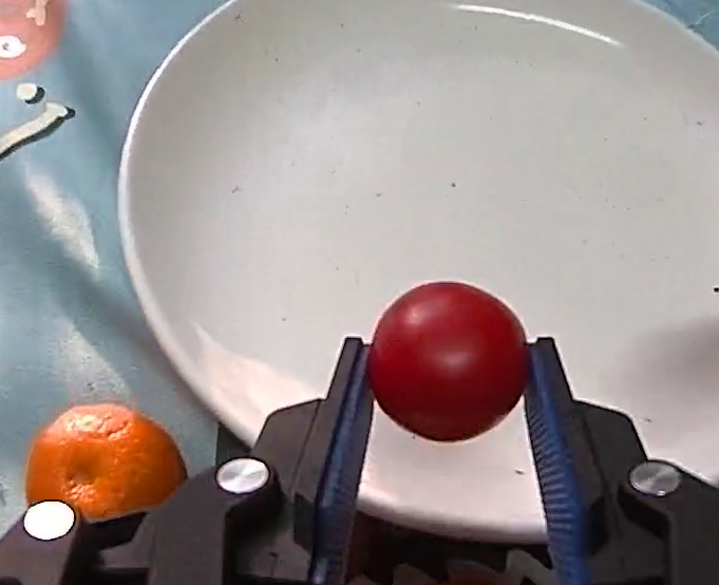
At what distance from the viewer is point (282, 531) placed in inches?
3.14

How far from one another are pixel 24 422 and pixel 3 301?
0.151 ft

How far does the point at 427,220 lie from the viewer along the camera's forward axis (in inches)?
8.97

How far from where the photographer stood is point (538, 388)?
4.17 inches

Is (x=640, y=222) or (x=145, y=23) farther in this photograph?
(x=145, y=23)

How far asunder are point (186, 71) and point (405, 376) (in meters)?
0.166

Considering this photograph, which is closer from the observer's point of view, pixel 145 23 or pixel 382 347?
pixel 382 347

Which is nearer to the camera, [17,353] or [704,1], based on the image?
[17,353]

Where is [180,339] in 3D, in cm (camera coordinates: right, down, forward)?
(-4.8, 1.3, 16.9)

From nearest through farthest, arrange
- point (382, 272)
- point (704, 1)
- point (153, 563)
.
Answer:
point (153, 563)
point (382, 272)
point (704, 1)

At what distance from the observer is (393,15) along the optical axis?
271 mm

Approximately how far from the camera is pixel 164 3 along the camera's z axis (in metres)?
0.291

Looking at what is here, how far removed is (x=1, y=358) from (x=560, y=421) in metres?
0.181

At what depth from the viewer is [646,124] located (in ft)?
0.843

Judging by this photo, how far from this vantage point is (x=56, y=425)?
156 mm

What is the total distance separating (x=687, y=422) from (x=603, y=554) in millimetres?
130

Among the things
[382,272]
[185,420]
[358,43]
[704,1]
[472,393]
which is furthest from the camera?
[704,1]

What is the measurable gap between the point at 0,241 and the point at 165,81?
0.286 feet

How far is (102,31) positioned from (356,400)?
25.3 centimetres

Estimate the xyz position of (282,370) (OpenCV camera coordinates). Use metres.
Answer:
(-0.023, 0.023, 0.189)

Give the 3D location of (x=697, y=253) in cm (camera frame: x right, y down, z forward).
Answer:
(12.7, -1.2, 22.3)

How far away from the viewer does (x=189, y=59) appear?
0.228m

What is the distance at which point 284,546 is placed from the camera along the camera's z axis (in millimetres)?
78
